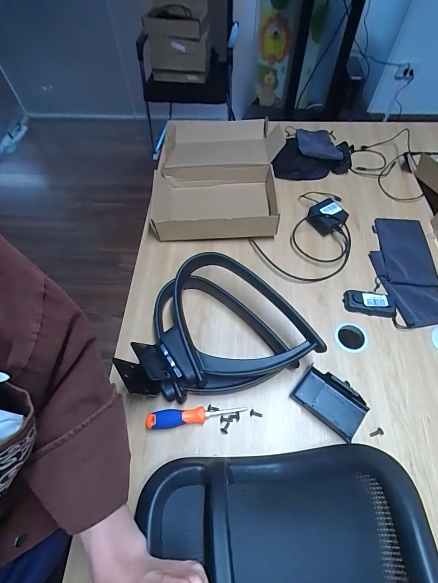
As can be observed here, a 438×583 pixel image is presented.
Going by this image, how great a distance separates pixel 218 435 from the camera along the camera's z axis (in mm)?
554

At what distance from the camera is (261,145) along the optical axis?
1.014m

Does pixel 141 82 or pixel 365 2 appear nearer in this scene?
pixel 365 2

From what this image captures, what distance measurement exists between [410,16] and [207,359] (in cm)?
241.4

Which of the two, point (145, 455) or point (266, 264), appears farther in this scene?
point (266, 264)

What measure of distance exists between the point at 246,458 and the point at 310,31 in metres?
2.331

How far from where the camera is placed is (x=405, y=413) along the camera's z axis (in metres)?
0.564

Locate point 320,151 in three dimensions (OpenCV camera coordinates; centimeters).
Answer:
(31.2, -43.2, 92.9)

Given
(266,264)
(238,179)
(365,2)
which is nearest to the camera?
(266,264)

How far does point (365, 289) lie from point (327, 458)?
1.263 ft

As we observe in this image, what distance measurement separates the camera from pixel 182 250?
2.649 feet

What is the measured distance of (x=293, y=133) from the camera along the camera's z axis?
1.022 metres

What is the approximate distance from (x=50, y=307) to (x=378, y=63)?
266.0 cm

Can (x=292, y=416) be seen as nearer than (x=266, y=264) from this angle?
Yes

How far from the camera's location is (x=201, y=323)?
0.676m

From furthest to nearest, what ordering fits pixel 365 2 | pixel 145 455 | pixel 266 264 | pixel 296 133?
pixel 365 2 > pixel 296 133 > pixel 266 264 > pixel 145 455

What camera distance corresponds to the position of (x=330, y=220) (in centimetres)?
76.8

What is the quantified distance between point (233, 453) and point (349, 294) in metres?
0.418

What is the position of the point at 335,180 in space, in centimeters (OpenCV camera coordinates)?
(34.9, -33.4, 90.1)

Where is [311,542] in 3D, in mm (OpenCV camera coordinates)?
(154, 418, 501)

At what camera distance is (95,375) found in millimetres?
349

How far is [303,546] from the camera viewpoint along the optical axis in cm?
50.4

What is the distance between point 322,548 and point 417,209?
2.719ft
